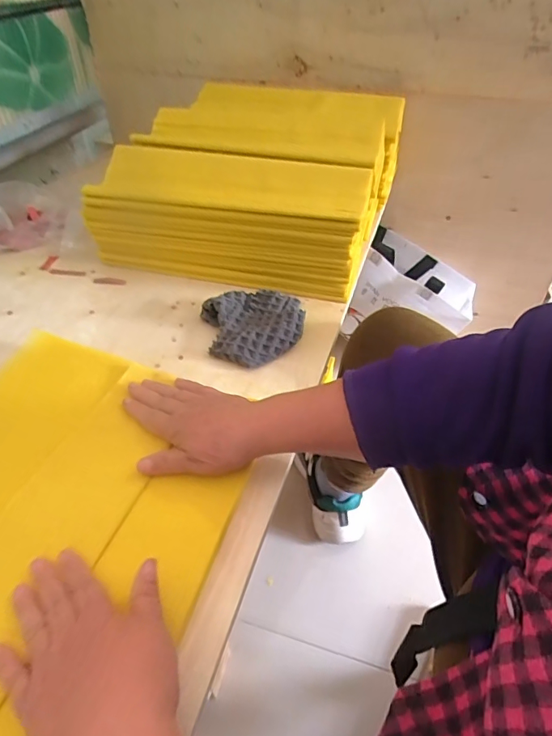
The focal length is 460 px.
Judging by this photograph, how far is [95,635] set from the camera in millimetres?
283

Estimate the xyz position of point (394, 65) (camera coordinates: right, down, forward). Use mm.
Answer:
(206, -527, 796)

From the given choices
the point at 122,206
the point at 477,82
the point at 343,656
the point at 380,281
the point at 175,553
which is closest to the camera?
the point at 175,553

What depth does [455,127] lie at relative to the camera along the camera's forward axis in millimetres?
843

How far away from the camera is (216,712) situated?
623 mm

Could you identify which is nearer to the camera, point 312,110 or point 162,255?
point 162,255

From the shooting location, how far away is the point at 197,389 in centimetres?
46.6

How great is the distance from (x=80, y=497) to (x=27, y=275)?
42.3 cm

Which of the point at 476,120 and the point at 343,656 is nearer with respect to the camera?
the point at 343,656

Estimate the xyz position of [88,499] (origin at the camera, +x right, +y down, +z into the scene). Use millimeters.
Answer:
(-161, 113, 393)

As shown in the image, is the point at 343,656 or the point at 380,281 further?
the point at 380,281

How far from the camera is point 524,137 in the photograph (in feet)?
2.636

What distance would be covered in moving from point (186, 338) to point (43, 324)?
0.192m

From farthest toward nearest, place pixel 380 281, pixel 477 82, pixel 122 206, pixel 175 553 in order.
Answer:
pixel 380 281 → pixel 477 82 → pixel 122 206 → pixel 175 553

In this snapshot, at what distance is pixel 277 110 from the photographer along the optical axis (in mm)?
745

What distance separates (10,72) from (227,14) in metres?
0.400

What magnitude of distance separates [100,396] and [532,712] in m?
0.415

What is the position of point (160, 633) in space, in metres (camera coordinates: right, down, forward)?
(-0.074, 0.170, 0.293)

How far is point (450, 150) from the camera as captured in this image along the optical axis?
0.840 meters

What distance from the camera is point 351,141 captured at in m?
0.685

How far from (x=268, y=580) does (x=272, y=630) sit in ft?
0.246

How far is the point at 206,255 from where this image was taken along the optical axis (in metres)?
0.619

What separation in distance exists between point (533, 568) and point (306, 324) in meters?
0.393
